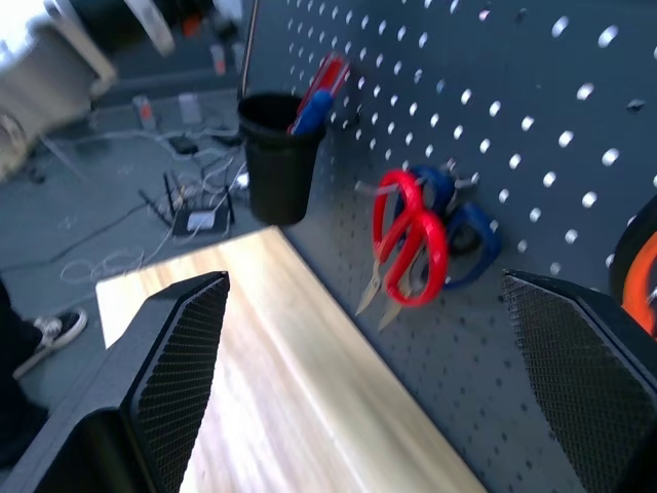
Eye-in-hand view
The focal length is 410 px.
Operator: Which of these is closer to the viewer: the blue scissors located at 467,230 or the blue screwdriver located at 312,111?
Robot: blue scissors
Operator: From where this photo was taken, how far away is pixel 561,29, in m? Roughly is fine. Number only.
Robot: 0.19
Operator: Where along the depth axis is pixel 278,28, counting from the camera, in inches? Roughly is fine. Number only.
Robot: 17
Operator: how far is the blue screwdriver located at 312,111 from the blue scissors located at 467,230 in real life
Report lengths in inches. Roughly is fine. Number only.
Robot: 6
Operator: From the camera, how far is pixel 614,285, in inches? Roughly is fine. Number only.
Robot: 7
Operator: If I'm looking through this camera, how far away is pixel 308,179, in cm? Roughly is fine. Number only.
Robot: 38
